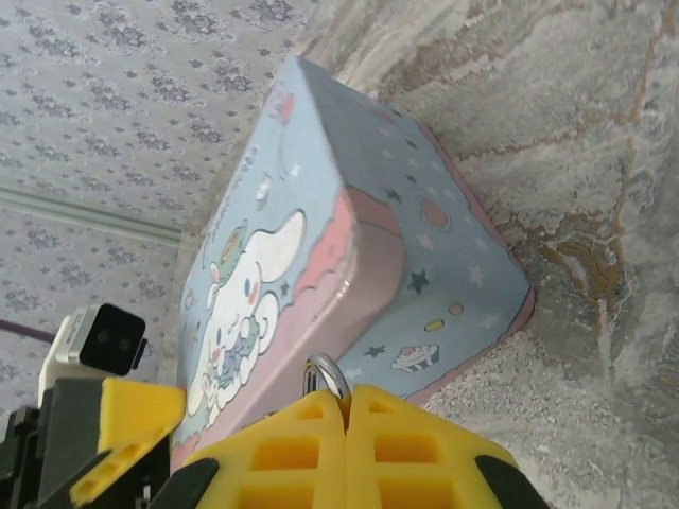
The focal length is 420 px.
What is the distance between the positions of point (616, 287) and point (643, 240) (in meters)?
0.015

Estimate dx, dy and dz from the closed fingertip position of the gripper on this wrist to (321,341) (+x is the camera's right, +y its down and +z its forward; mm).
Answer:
(-6, -12, 18)

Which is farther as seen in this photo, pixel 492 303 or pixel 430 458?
pixel 492 303

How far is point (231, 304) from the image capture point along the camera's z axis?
0.171m

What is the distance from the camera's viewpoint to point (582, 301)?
12.5 centimetres

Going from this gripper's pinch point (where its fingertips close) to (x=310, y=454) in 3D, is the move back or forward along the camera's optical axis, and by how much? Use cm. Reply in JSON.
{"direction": "back", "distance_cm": 2.2}

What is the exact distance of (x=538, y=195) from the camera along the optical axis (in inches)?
5.75

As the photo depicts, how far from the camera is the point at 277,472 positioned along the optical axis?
0.198ft

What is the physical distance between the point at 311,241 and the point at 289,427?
0.056m

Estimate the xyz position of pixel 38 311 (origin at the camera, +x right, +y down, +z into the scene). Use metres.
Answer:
(-0.499, 0.094, 0.675)

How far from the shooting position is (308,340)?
0.364 feet

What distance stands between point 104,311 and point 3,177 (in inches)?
24.16

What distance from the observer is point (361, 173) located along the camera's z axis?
12.1cm

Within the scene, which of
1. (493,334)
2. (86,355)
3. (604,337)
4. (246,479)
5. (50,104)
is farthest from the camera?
(50,104)

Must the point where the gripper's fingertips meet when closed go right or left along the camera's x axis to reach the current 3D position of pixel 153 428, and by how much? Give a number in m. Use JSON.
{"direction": "left", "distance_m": 0.088}

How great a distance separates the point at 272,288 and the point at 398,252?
51mm

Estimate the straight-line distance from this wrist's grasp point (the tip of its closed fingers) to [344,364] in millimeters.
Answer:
31

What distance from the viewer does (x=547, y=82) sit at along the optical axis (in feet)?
0.503

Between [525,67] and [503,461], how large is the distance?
0.508 feet

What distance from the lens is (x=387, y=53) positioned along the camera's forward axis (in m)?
0.260

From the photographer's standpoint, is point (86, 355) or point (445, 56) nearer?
point (445, 56)

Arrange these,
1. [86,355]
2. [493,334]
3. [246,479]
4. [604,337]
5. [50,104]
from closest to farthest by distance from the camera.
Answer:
[246,479] < [604,337] < [493,334] < [86,355] < [50,104]

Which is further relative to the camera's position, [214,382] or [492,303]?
[214,382]

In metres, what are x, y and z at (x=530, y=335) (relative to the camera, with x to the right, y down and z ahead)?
(0.063, 0.027, 0.137)

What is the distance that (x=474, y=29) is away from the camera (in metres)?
0.195

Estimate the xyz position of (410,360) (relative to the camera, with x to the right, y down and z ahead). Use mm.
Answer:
(22, 35, 136)
